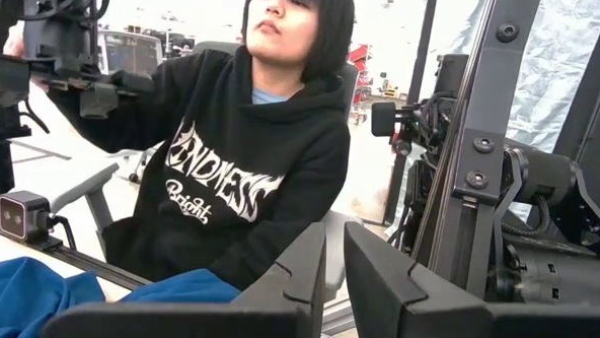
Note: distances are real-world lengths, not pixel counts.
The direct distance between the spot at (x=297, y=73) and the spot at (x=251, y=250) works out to 0.274 m.
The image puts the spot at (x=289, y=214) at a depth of 0.460 m.
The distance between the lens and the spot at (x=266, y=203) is 0.467 m.
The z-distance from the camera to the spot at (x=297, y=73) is 0.512 m.
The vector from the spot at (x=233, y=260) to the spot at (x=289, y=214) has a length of 0.096 m.
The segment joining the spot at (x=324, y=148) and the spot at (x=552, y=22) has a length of 1.531 m.
